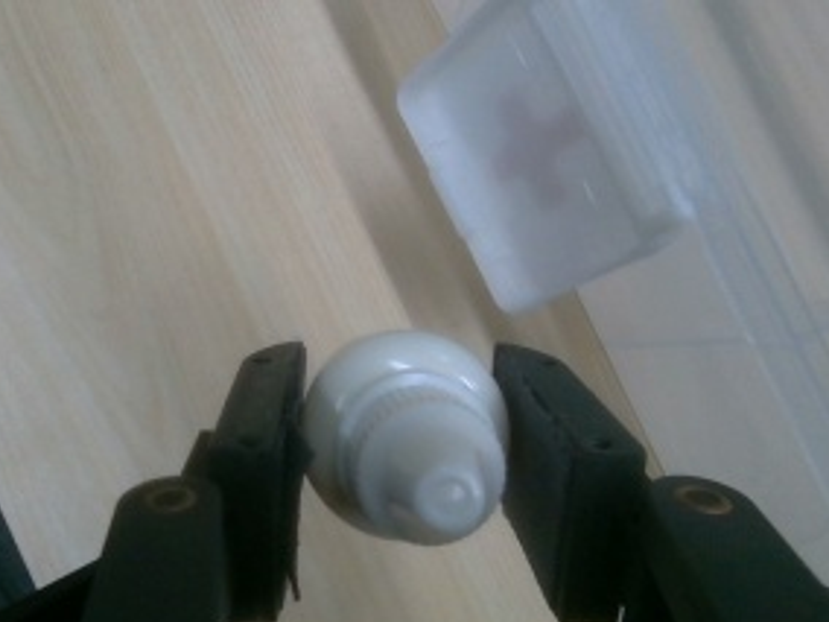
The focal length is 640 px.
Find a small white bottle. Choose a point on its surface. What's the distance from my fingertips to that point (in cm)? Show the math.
Where the fingertips would meet: at (387, 387), depth ≈ 11.2 cm
Small white bottle: at (404, 410), depth ≈ 8.1 cm
Ahead = object depth - fingertip depth = 8.1 - 11.2 = -3.1 cm
Right of the fingertips ≈ 0.0 cm
Down from the fingertips ≈ 0.1 cm
Total distance = √(ahead² + right² + down²) = √((-3.1)² + 0.0² + 0.1²) = 3.1 cm
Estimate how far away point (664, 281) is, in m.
0.22
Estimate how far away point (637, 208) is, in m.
0.13
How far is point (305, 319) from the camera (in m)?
0.22
